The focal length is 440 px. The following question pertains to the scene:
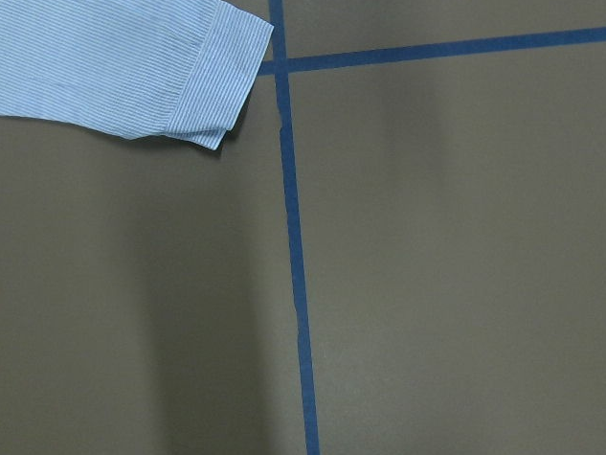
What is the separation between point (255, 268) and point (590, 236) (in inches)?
9.89

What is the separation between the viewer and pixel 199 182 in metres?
0.34

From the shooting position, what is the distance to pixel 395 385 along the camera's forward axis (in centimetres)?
33.9

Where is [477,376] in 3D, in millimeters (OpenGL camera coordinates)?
(132, -114, -336)

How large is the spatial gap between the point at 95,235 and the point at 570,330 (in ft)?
1.21

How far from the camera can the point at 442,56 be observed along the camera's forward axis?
32.2 centimetres

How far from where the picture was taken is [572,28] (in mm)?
317

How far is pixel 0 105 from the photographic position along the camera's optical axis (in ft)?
1.10

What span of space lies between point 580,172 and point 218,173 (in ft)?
0.88

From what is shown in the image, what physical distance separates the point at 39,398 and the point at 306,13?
1.186 feet

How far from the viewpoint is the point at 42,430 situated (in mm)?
353

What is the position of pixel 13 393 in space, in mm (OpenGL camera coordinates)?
(-230, -132, -351)

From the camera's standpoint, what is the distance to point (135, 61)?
1.082 feet

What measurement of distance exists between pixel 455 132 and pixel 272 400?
24.6cm

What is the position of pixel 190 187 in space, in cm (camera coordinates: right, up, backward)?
(-8.6, 3.1, -33.7)

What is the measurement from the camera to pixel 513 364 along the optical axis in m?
0.34

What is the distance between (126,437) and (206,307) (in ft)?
0.40

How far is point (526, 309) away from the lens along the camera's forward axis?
33.3 centimetres
